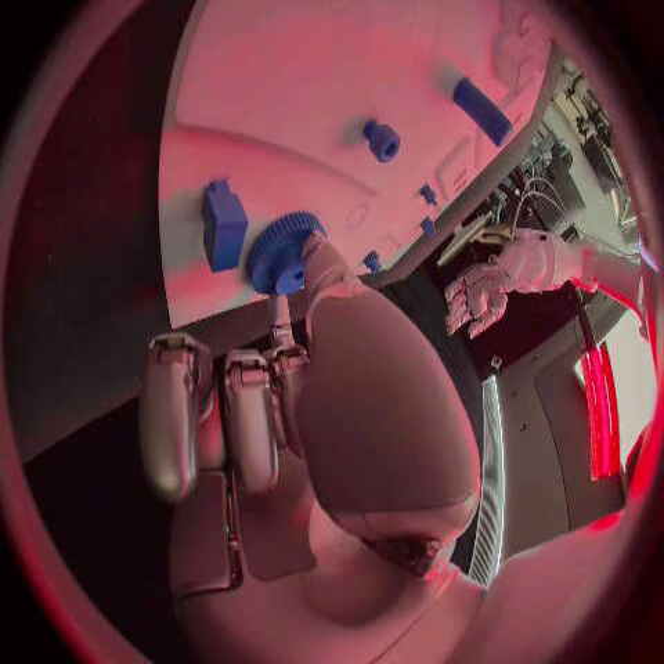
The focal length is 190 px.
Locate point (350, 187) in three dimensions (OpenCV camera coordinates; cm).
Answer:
(1.7, -8.0, 11.4)

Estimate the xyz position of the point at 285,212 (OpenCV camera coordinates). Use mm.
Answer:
(-24, -55, 98)

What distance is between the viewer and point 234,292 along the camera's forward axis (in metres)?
0.119

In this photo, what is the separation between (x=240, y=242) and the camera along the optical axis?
0.202ft

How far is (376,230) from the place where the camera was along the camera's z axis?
192 mm

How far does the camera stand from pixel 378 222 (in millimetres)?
177

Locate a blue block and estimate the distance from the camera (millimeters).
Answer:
(224,226), 52 millimeters

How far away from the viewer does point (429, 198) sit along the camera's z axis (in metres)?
0.169

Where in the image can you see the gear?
(282, 252)

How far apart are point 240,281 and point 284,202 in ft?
0.169

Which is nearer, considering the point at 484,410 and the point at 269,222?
the point at 269,222

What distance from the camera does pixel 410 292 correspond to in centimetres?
126.9

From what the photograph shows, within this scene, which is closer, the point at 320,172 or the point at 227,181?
the point at 227,181

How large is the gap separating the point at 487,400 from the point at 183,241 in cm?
227.0

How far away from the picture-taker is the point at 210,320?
12.7 centimetres

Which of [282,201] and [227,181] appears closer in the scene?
[227,181]

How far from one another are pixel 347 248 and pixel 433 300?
161.9cm

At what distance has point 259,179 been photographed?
0.070m

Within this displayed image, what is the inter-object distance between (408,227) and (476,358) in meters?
2.163
